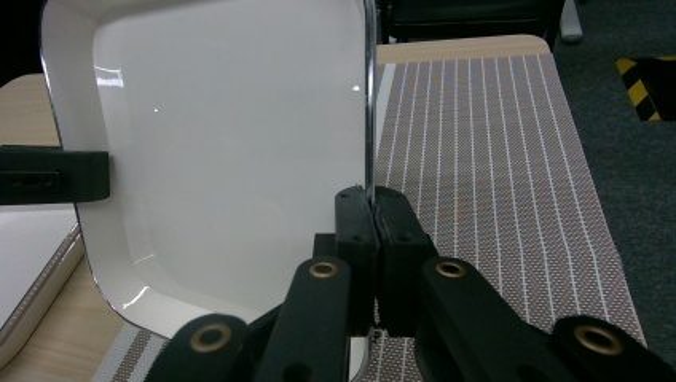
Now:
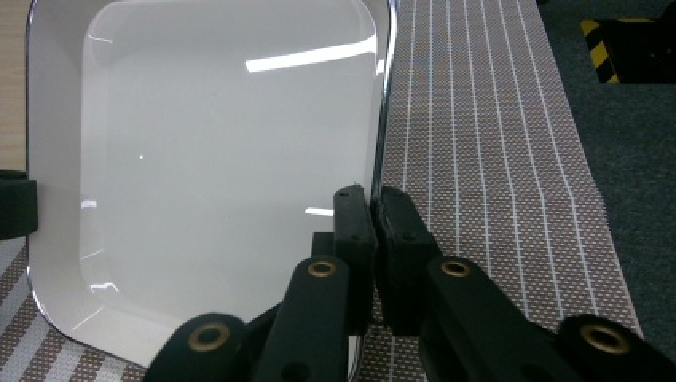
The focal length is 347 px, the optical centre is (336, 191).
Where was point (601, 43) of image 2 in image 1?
[639, 82]
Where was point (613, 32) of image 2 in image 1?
[650, 70]
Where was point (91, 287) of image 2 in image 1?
hidden
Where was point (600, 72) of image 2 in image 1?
[639, 110]
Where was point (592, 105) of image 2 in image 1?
[633, 144]
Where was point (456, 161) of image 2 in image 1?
[497, 222]
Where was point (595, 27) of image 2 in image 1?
[632, 66]
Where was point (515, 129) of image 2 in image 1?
[546, 196]
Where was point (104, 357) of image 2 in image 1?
hidden
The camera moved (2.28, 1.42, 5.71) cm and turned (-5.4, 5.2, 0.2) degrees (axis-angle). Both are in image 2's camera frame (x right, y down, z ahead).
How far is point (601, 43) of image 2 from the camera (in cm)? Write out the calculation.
Match in image 1: (639, 82)
Lens distortion: small
With the camera's turn undone = (639, 82) rotated by (5.4, -5.2, -0.2) degrees = (596, 53)
Disparity in y = 53 - 43 = 10 px
Pixels from centre = 53 - 191 = -138 px
Depth = (focal length * move down - pixels from centre * move ahead) / disparity = (347 * 1.42 - (-138) * 5.71) / 10 = (492.74 - (-787.98)) / 10 = 1280.72 / 10 = 128.1 cm
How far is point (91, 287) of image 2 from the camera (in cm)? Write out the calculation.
Match in image 1: hidden, so can't triangulate
Depth: about 15.1 cm
